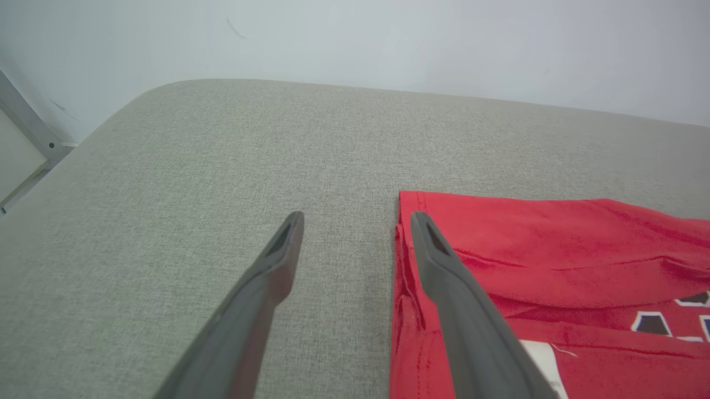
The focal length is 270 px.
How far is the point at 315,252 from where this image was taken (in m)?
0.172

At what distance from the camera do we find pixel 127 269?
161mm

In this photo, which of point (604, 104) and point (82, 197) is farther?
point (604, 104)

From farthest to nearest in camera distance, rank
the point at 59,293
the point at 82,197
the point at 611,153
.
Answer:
the point at 611,153
the point at 82,197
the point at 59,293

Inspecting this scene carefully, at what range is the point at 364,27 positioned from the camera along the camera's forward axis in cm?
44.9

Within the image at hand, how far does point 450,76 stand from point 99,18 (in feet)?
2.084

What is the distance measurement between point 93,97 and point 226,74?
1.042 feet

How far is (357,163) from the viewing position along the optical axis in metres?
0.231

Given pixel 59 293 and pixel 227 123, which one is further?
pixel 227 123

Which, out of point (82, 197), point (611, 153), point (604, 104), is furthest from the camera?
point (604, 104)

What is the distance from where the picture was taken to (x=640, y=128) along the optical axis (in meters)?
0.329

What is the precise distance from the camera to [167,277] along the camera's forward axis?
0.520ft

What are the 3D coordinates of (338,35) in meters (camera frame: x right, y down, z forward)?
(-0.027, -0.268, 0.459)

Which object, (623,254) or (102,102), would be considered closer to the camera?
(623,254)

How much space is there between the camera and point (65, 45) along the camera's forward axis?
47.4 cm

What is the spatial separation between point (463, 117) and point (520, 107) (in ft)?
0.337

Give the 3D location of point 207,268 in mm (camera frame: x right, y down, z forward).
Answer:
(-89, 47, 163)

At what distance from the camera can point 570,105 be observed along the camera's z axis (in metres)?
0.529

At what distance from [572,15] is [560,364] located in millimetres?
539

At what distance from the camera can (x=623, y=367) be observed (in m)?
0.126

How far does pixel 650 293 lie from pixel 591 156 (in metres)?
0.157

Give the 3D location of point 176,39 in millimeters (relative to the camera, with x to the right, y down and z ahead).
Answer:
(-317, -274, 469)

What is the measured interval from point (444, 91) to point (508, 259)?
444 millimetres
